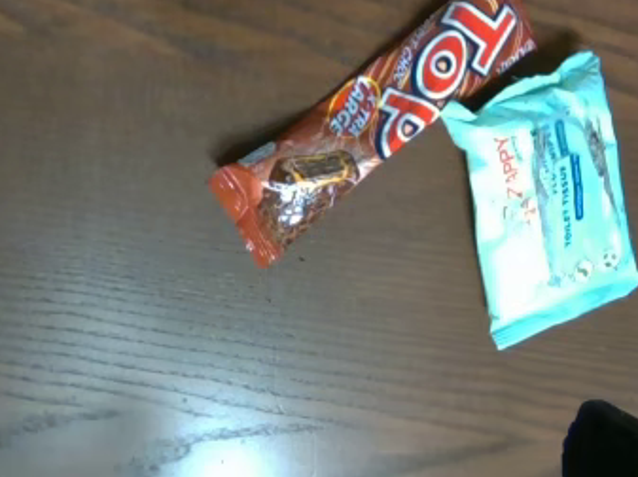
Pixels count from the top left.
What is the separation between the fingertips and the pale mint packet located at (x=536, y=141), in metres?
About 0.231 metres.
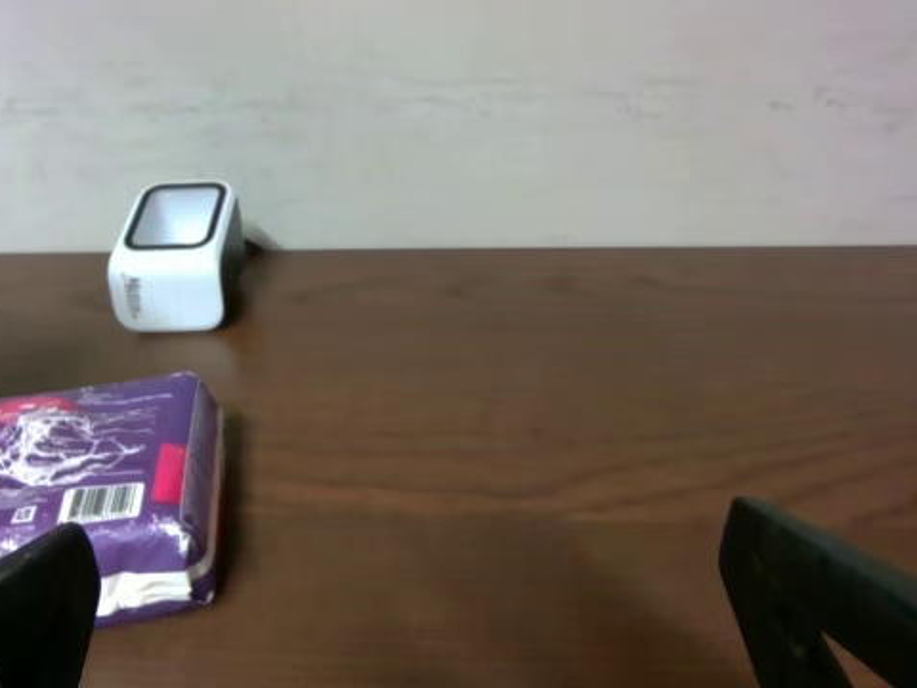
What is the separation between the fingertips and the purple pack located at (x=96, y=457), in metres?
About 0.229 metres.
